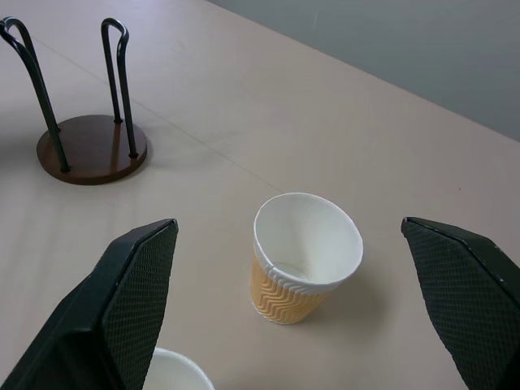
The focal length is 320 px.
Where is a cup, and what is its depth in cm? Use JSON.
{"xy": [307, 240], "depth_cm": 26.5}
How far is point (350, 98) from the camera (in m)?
0.537
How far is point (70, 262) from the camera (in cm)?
26.1
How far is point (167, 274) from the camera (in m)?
0.093
